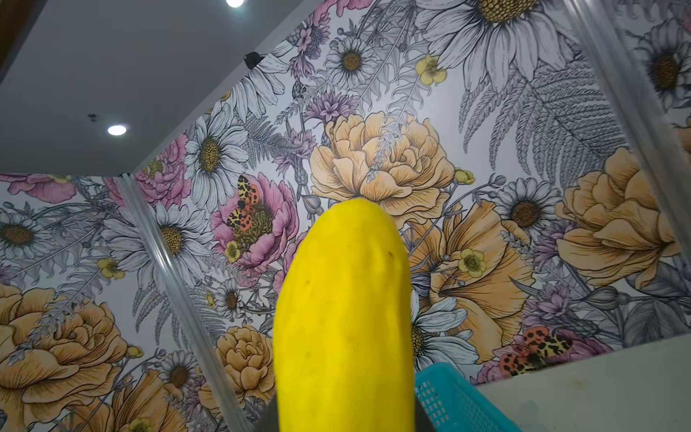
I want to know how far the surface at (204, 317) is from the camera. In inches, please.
32.7 inches
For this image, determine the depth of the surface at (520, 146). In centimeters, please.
53.3 centimeters
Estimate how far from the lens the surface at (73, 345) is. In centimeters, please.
57.3 centimeters
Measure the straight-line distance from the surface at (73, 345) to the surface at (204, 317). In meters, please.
0.310 meters
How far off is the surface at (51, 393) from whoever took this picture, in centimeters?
51.2 centimeters
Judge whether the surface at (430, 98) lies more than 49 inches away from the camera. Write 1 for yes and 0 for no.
0
